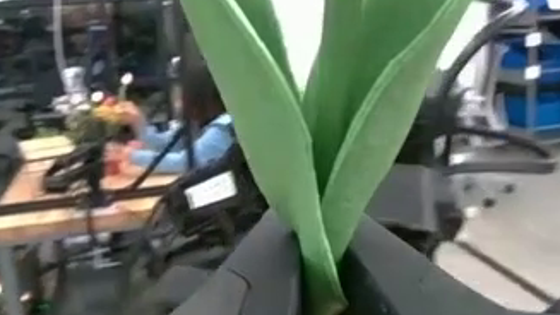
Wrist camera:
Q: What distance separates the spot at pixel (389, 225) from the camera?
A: The depth at the spot at pixel (389, 225) is 24 centimetres.
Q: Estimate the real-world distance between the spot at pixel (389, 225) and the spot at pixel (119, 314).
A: Measured in 3D, the distance from the spot at pixel (389, 225) to the spot at pixel (119, 314) is 248 centimetres.
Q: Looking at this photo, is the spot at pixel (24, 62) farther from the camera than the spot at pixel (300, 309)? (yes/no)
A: yes
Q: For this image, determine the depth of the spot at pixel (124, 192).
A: The camera is separated from the spot at pixel (124, 192) by 205 centimetres.
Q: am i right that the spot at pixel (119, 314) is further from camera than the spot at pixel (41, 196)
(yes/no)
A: yes
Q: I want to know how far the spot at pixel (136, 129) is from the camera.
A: From the viewpoint of this photo, the spot at pixel (136, 129) is 235 centimetres away.
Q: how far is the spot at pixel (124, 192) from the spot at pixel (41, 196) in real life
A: The real-world distance between the spot at pixel (41, 196) and the spot at pixel (124, 192) is approximately 31 centimetres.
